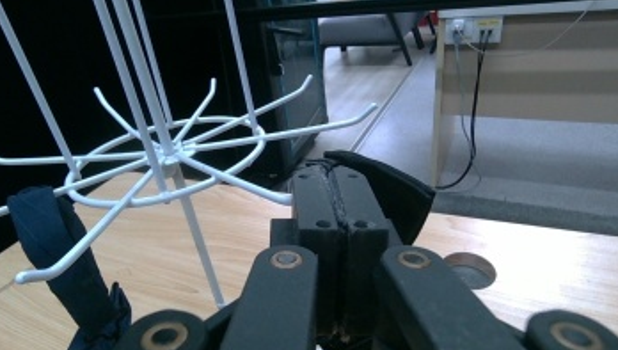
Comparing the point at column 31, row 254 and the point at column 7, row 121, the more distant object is the point at column 7, row 121.
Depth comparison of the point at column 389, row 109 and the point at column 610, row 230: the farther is the point at column 389, row 109.
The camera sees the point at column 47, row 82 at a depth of 110.7 centimetres.
